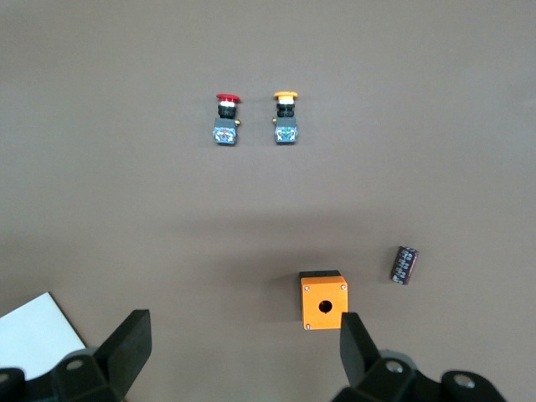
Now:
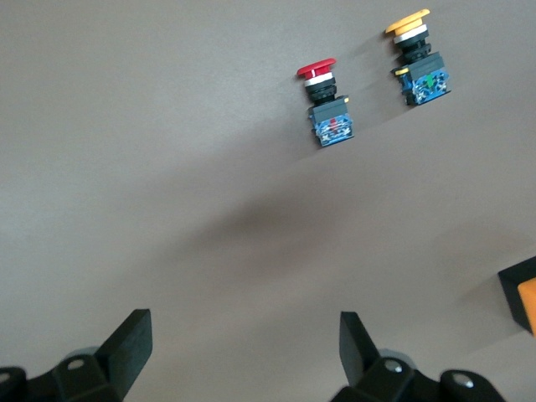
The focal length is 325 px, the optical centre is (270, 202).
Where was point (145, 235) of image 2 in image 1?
[92, 152]
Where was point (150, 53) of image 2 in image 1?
[143, 51]
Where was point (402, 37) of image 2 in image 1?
[280, 101]
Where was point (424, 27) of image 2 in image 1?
[292, 101]
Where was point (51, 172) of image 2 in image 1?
[54, 90]
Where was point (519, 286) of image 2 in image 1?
[302, 279]
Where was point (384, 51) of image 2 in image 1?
[273, 107]
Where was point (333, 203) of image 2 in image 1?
[213, 182]
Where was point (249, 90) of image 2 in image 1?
[189, 94]
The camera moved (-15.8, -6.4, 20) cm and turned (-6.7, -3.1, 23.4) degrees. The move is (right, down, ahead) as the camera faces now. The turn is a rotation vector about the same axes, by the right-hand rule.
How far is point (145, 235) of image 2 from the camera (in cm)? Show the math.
Match in image 1: (92, 152)
Lens distortion: small
Corrected for the turn = (92, 152) rotated by (6.7, 3.1, -23.4) degrees = (99, 186)
Disparity in y = 186 - 235 = -49 px
Pixels from centre = 186 - 202 = -16 px
Depth = (focal length · move down - pixels from centre · move ahead) / disparity = (325 · (-6.4) - (-16) · 20) / (-49) = (-2080 - (-320)) / (-49) = -1760 / (-49) = 35.9 cm
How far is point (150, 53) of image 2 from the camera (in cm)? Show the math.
Match in image 1: (143, 51)
Lens distortion: small
Corrected for the turn = (143, 51) rotated by (6.7, 3.1, -23.4) degrees = (98, 70)
Disparity in x = 98 - 150 = -52 px
Pixels from centre = 98 - 270 = -172 px
Depth = (focal length · move right - pixels from centre · move ahead) / disparity = (325 · (-15.8) - (-172) · 20) / (-52) = (-5135 - (-3440)) / (-52) = -1695 / (-52) = 32.6 cm
